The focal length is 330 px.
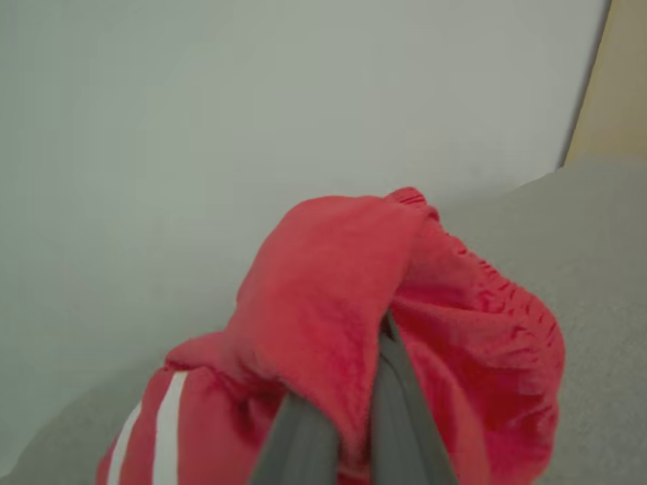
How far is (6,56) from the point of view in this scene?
31.4 cm

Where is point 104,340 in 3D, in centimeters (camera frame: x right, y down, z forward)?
(-29.5, 13.3, 46.3)

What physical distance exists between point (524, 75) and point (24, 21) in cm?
74.4

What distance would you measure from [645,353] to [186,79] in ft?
1.54

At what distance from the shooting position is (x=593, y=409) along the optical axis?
14.4 cm

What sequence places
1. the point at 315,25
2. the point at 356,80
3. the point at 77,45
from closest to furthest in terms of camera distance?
the point at 77,45 → the point at 315,25 → the point at 356,80

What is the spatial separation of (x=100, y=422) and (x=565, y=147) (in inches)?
40.98

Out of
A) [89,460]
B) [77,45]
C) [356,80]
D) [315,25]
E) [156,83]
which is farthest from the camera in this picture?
[356,80]

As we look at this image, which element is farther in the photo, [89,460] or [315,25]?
[315,25]

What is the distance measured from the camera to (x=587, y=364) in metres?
0.17

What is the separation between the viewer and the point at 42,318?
41.6cm

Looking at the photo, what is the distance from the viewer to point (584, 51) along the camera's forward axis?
2.243 feet

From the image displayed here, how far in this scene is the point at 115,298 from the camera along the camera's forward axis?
1.473 feet

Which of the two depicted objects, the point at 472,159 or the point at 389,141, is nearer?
the point at 389,141

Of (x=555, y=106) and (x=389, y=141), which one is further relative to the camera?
(x=555, y=106)

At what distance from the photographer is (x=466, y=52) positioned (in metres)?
0.55

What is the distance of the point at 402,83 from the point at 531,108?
369mm

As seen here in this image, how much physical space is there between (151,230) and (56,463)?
28.4 cm

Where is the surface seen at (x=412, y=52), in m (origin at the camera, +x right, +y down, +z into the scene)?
(0.133, -0.285, 0.503)

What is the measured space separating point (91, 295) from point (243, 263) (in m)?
0.19

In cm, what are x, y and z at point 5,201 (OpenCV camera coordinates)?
(-31.7, -4.0, 35.5)

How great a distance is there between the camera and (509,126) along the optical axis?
2.214 feet

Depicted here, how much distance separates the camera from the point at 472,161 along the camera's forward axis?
66.7cm
